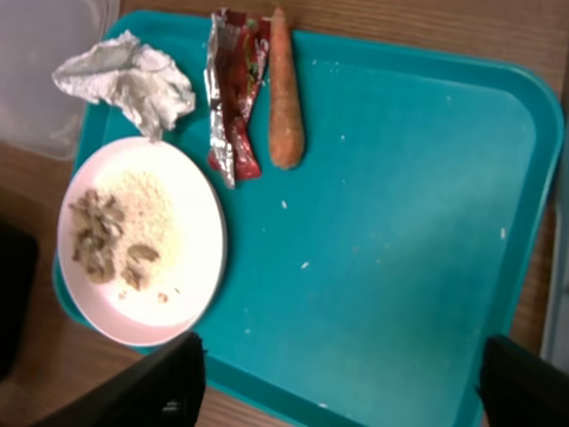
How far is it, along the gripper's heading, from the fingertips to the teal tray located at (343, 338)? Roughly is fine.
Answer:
About 16 centimetres along the axis.
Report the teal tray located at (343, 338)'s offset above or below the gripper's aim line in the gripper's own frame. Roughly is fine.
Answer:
Shift 15 centimetres down.
